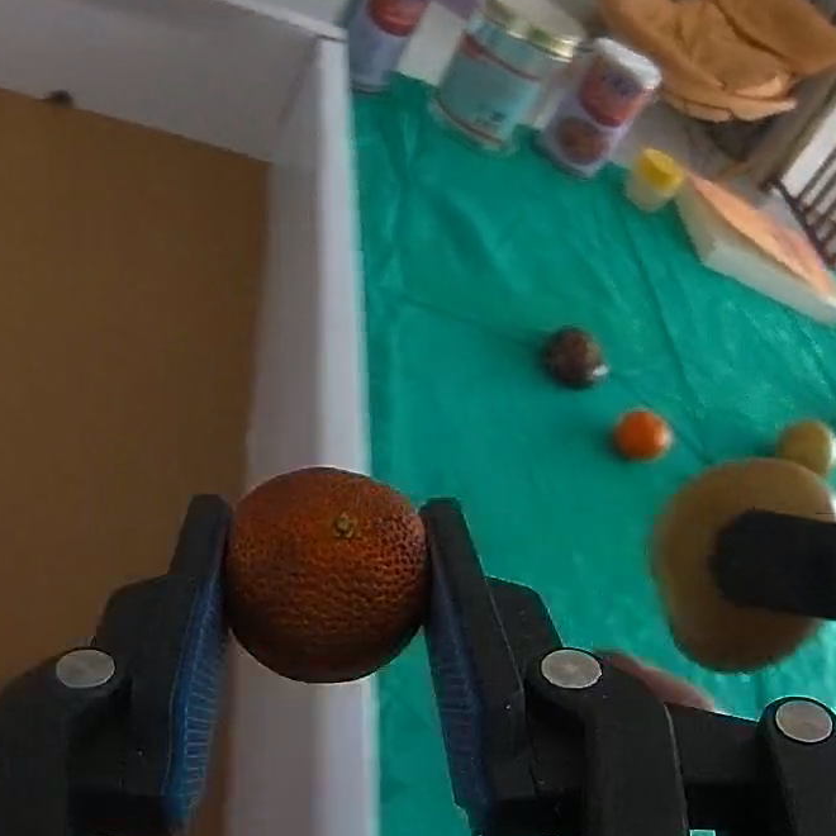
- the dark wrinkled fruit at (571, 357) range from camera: 469 mm.
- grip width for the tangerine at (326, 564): 29 mm.
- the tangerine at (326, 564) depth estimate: 103 mm.
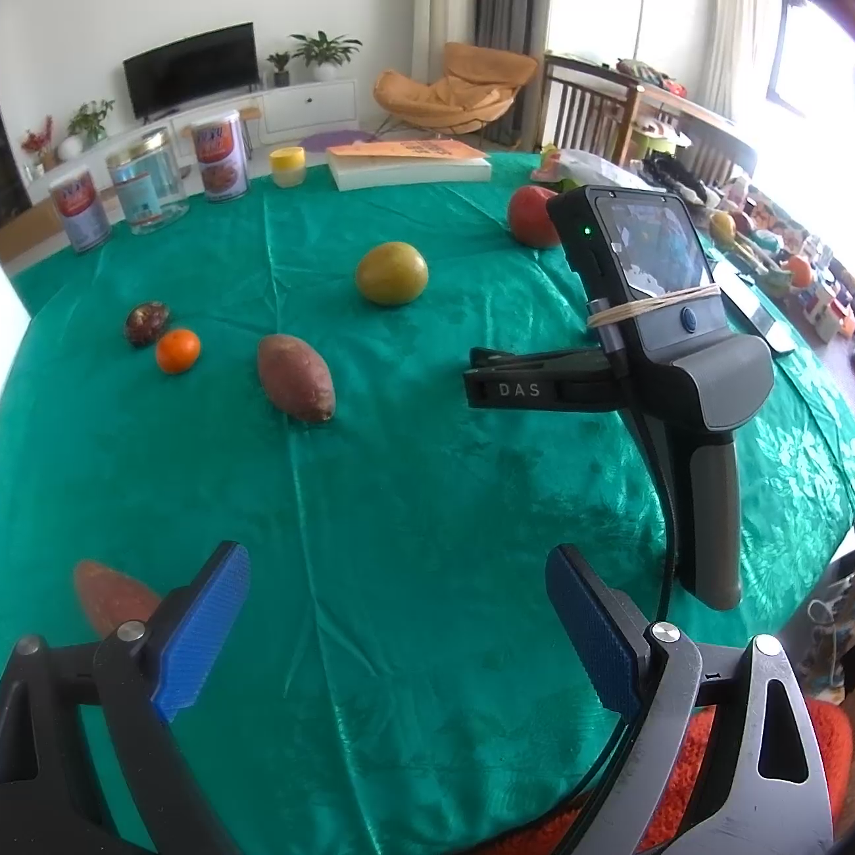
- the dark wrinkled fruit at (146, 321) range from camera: 278 mm.
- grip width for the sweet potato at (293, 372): 41 mm.
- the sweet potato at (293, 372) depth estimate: 222 mm.
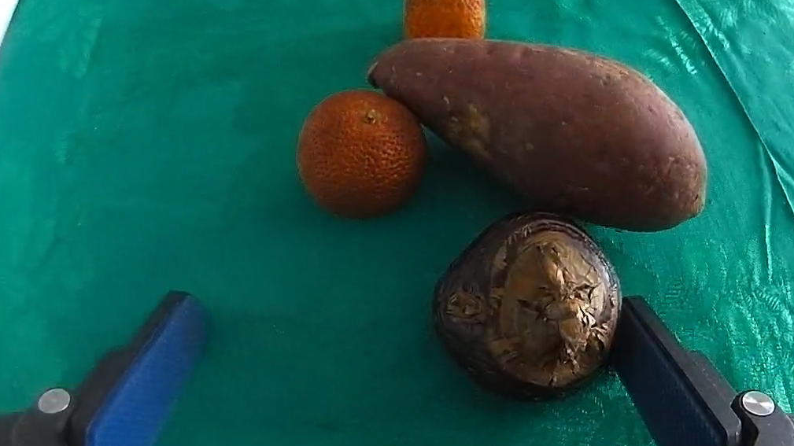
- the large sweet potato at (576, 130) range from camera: 104 mm.
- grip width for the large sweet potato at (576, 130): 36 mm.
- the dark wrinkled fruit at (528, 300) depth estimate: 94 mm.
